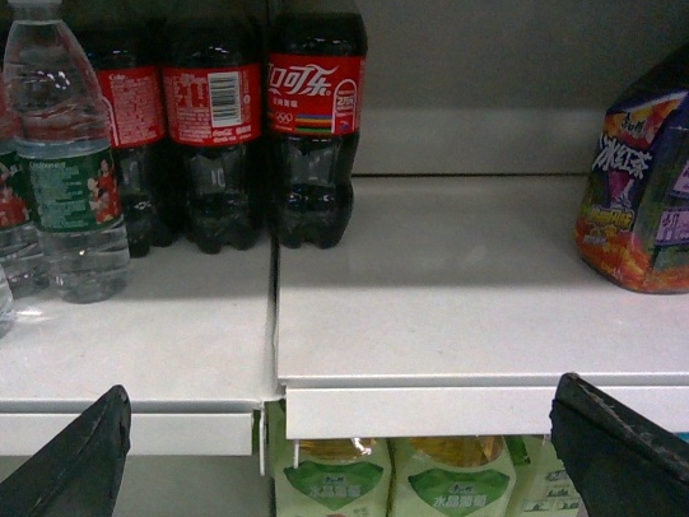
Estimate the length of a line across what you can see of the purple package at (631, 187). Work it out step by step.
Actual span: about 15.3 cm
Endpoints: (631, 85), (631, 289)
Span in pixels = 289 - 85 = 204 px
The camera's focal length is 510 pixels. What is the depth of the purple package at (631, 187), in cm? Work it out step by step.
Distance = focal length * actual span / span in pixels = 510 * 15.3 / 204 = 38.2 cm
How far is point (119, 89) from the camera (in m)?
0.385
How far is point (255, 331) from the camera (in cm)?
36.9
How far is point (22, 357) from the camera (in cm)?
34.1
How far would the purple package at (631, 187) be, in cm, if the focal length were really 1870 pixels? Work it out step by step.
Distance = focal length * actual span / span in pixels = 1870 * 15.3 / 204 = 140.2 cm
